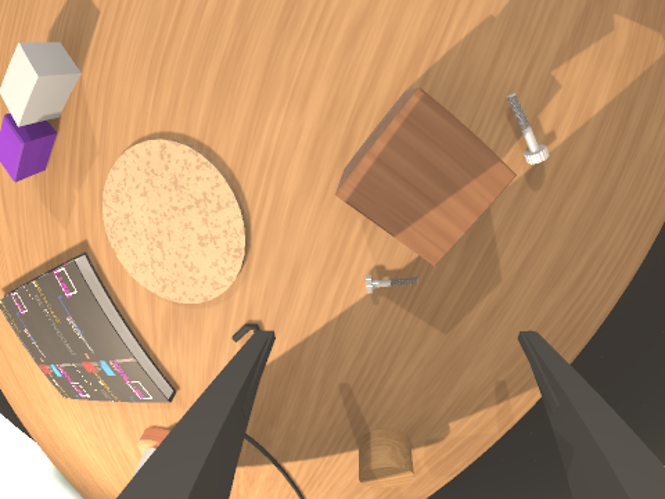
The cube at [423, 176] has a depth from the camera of 10.4 cm.
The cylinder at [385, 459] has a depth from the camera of 20.8 cm.
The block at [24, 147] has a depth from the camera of 12.9 cm.
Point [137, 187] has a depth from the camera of 16.0 cm.
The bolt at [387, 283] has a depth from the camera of 16.7 cm.
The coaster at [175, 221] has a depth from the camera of 16.7 cm.
